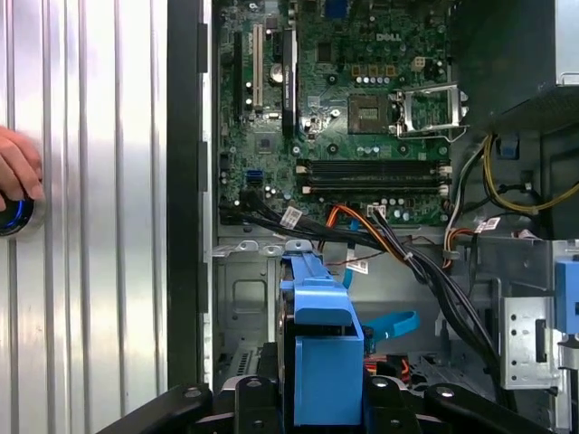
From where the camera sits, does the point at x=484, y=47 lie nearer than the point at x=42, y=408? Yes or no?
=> yes
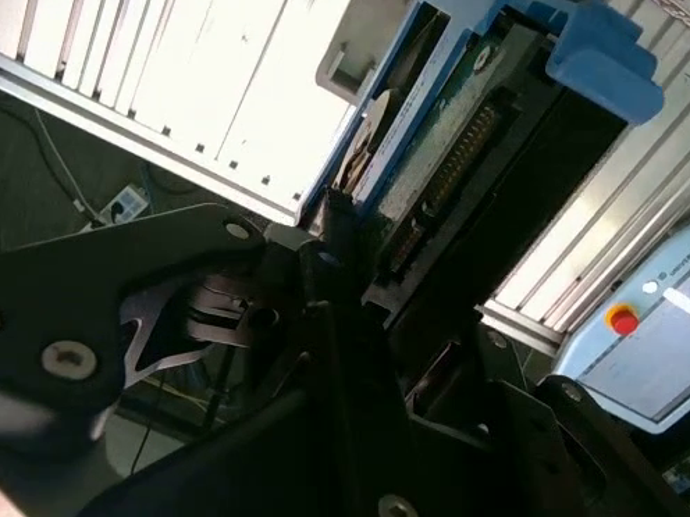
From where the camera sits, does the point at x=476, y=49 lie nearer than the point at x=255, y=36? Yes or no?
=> yes
